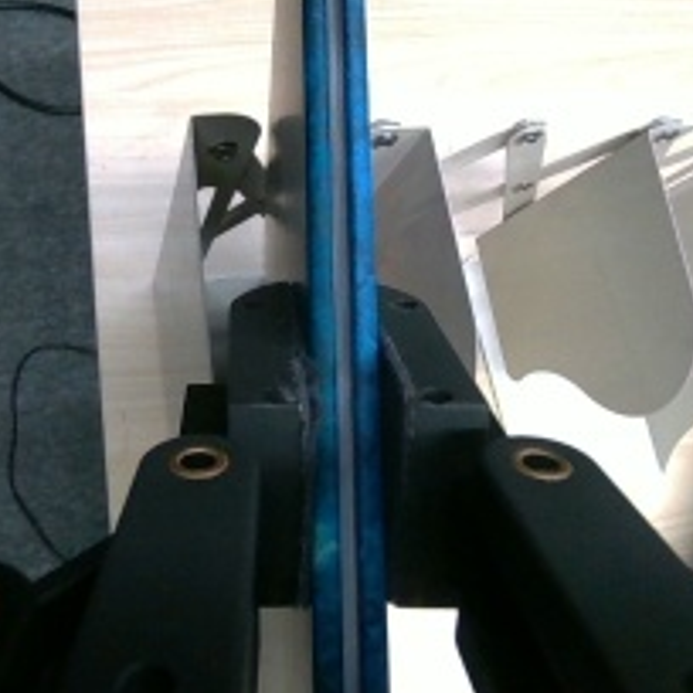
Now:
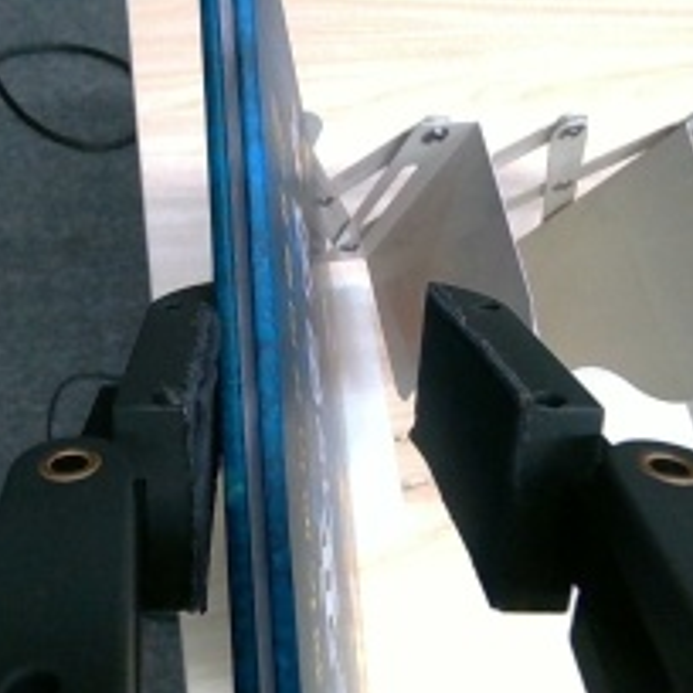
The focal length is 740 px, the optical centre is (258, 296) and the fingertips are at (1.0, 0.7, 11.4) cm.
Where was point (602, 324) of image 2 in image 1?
[558, 328]
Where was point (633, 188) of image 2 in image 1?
[594, 191]
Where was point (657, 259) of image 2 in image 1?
[613, 268]
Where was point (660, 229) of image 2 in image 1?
[618, 232]
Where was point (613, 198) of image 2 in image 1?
[573, 200]
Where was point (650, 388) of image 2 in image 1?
[603, 397]
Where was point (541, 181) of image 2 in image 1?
[501, 182]
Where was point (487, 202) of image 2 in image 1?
[434, 204]
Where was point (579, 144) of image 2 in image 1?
[537, 149]
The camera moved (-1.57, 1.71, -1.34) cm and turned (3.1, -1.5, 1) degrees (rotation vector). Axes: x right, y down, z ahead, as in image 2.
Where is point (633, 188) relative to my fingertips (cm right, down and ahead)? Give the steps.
In image 1: (594, 191)
Lens distortion: small
Without the rotation = (594, 191) rotated by (-3.1, 1.5, -1) degrees = (614, 225)
Parallax in y = 225 - 188 = 37 px
Pixels from centre = 225 - 296 = -71 px
Depth = (focal length * move down - pixels from centre * move ahead) / parallax = (740 * 1.71 - (-71) * (-1.34)) / 37 = (1265.4 - 95.14) / 37 = 1170.26 / 37 = 31.6 cm
Right of the camera: about 16.2 cm
Down from the camera: about -4.6 cm
From the fingertips = (right, down, depth) - fingertips = (16.2, -4.6, 31.6) - (1.0, 0.7, 11.4) = (15.2, -5.3, 20.2) cm
Is that point where the fingertips would close? no
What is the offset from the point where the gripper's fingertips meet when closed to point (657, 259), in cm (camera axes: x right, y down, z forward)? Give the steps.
In image 1: (613, 268)
Lens distortion: small
Without the rotation = (613, 268) rotated by (-3.1, 1.5, -1) degrees = (637, 302)
Parallax in y = 302 - 259 = 43 px
Pixels from centre = 302 - 296 = 6 px
Depth = (focal length * move down - pixels from centre * move ahead) / parallax = (740 * 1.71 - 6 * (-1.34)) / 43 = (1265.4 - (-8.04)) / 43 = 1273.44 / 43 = 29.6 cm
Right of the camera = (x - centre x) * depth / focal length = (657 - 258) * 29.6 / 740 = 16.0 cm
Down from the camera = (y - centre y) * depth / focal length = (259 - 296) * 29.6 / 740 = -1.5 cm
From the fingertips = (right, down, depth) - fingertips = (16.0, -1.5, 29.6) - (1.0, 0.7, 11.4) = (15.0, -2.2, 18.2) cm
Is that point where the fingertips would close? no
